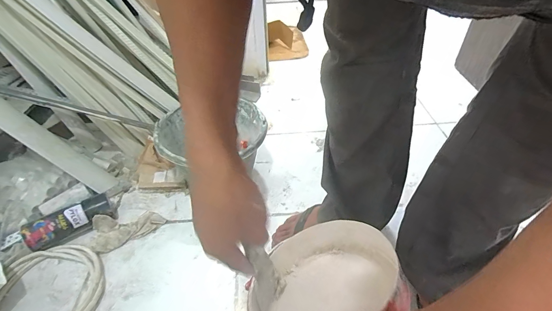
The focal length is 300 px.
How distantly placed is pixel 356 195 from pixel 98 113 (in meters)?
0.635

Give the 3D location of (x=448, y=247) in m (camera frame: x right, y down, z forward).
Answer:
(0.272, 0.146, 0.479)

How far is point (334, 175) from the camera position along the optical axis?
57.1cm

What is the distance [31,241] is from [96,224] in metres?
0.115

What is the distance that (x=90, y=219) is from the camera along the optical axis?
0.667m

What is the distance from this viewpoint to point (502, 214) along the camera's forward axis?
0.408 metres

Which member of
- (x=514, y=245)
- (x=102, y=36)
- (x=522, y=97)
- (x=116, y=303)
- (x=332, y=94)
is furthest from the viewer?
(x=102, y=36)

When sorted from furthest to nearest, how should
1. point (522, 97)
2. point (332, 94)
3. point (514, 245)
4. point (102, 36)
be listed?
point (102, 36), point (332, 94), point (522, 97), point (514, 245)

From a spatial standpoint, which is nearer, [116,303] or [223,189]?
[223,189]

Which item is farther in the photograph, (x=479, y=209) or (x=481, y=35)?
(x=481, y=35)

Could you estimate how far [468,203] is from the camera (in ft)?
1.390

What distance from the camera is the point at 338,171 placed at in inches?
22.16

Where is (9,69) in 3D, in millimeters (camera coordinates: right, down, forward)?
(-917, -295, 1041)

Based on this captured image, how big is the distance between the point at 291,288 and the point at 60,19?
0.807 m

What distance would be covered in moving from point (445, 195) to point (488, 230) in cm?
7.4

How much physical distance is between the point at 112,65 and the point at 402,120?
2.528ft

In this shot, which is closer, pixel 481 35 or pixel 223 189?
pixel 223 189

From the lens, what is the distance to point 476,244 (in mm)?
456

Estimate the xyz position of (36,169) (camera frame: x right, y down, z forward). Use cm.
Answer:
(-57.3, 3.3, 72.5)

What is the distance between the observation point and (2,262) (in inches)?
23.20

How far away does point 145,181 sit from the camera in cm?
76.7

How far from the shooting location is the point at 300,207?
721 millimetres

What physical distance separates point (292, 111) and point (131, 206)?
58.8cm
